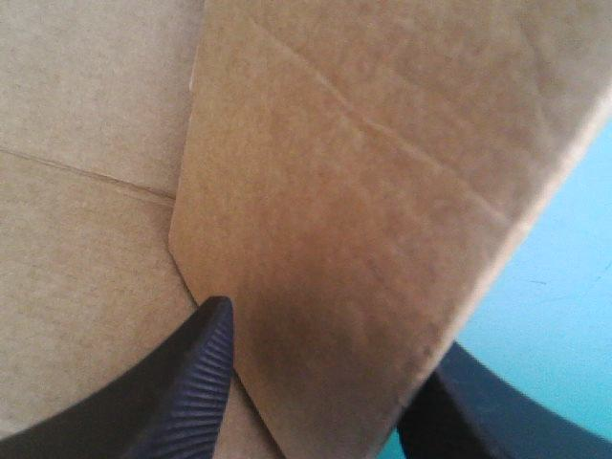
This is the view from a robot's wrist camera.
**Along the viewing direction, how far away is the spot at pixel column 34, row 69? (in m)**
Maybe 0.192 metres.

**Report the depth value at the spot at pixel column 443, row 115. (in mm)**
I'd say 82 millimetres.

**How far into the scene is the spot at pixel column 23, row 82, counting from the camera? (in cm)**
That's 19.3 centimetres.

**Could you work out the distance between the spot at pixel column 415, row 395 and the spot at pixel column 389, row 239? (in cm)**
About 3.2 centimetres.

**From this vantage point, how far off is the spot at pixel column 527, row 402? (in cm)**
Approximately 7.6 centimetres.

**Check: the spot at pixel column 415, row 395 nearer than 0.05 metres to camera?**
no

